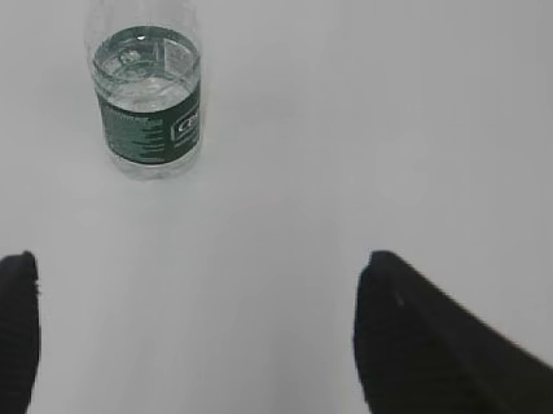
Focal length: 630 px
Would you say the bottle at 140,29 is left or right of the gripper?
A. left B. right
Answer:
A. left
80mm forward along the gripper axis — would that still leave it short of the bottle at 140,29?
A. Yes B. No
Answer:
A. Yes
